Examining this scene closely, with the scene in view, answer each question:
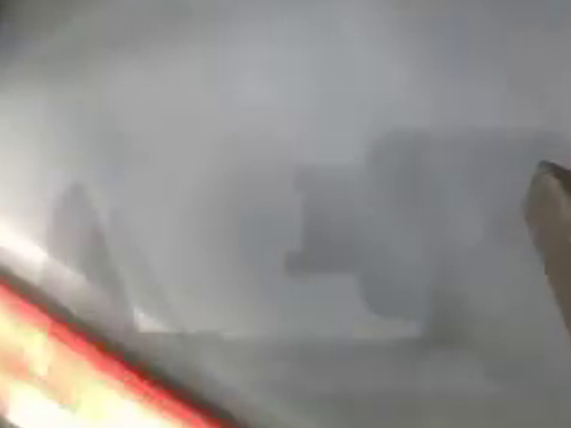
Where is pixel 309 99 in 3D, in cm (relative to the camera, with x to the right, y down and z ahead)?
(0.6, -2.9, 20.6)

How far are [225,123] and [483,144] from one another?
0.065m

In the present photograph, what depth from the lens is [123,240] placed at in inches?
7.34

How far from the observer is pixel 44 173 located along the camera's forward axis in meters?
0.188

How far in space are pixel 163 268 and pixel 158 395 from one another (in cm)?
2.9

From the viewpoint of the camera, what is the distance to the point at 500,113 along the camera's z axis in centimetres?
21.3

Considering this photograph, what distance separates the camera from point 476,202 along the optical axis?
205 mm

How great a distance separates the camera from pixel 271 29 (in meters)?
0.210

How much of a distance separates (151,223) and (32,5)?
6.9 centimetres

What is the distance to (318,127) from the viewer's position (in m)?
0.204

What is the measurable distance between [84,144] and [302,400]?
0.081 meters

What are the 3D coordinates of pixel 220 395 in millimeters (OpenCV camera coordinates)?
(-15, 42, 183)

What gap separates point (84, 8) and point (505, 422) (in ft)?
0.476

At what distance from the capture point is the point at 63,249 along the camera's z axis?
0.183 m

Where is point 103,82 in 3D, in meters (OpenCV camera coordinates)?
(-0.046, -0.034, 0.199)

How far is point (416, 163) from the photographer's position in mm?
206

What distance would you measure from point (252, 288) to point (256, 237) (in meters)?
0.012

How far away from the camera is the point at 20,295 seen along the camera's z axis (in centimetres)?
18.0
